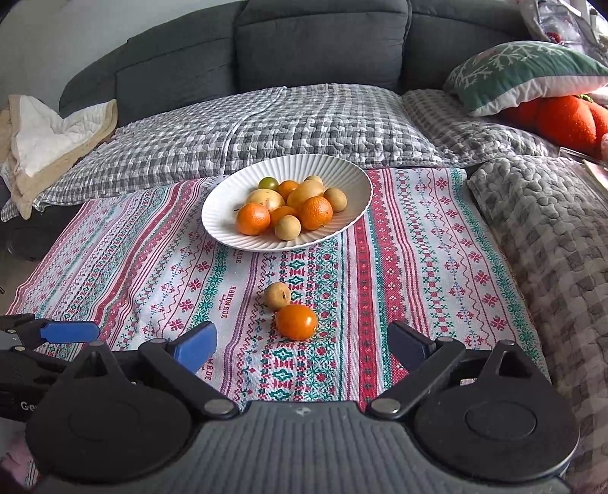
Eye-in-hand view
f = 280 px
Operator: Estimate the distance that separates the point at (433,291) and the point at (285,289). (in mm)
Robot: approx. 142 mm
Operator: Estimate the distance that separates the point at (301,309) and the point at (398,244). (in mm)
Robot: approx. 133 mm
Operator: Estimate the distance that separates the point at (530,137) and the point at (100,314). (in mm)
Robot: approx. 708 mm
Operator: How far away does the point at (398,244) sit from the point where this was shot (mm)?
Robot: approx. 292 mm
